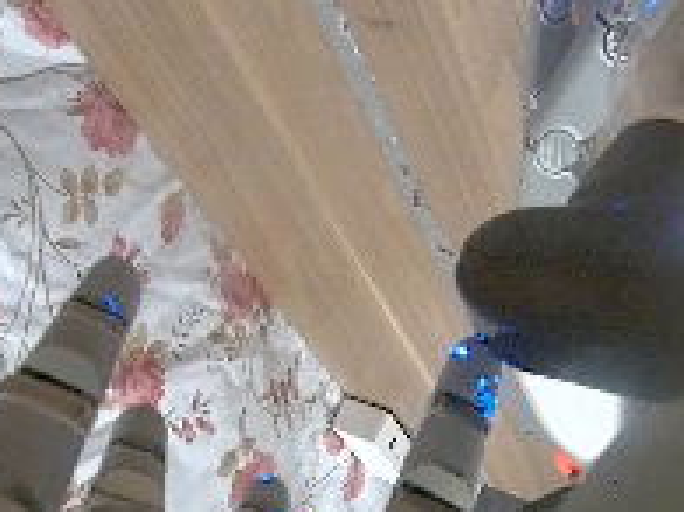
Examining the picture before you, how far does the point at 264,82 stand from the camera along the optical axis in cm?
54.0

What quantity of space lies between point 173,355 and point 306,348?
0.700 ft

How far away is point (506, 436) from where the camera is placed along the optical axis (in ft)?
2.73

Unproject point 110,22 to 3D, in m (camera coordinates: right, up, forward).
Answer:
(-0.160, 0.144, 0.574)

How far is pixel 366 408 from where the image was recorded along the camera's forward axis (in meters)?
0.93

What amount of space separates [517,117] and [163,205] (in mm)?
358

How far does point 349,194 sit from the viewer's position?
0.60 meters

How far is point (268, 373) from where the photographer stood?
81.1 cm

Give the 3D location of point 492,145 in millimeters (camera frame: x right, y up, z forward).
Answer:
(88, 56, 476)

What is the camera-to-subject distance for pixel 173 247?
710 millimetres

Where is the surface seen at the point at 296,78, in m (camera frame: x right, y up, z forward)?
(-0.029, 0.099, 0.519)

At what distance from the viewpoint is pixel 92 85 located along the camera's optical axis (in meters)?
0.65

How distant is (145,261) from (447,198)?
280 millimetres

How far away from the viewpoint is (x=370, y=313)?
745 mm

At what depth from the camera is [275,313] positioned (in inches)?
32.32
